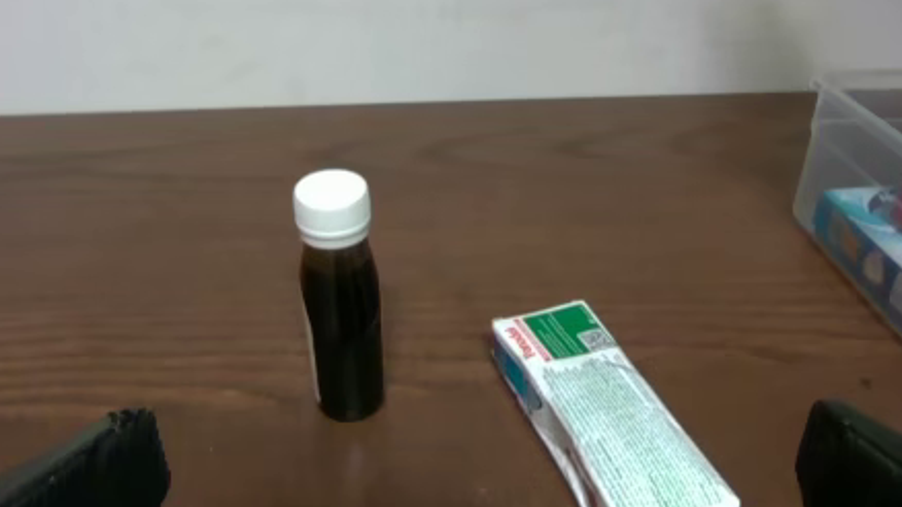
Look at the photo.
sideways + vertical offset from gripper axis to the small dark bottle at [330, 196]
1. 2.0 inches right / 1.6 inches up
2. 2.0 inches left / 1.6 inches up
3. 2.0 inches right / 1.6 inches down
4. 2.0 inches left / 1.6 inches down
4. 2.0 inches left / 1.6 inches down
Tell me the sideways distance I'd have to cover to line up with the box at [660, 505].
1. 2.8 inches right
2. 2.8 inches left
1. 2.8 inches right
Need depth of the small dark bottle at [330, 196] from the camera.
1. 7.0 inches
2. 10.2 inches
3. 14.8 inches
2. 10.2 inches
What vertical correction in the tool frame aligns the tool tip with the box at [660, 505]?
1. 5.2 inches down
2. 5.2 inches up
1. 5.2 inches down
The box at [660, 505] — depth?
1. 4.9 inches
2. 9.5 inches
2. 9.5 inches
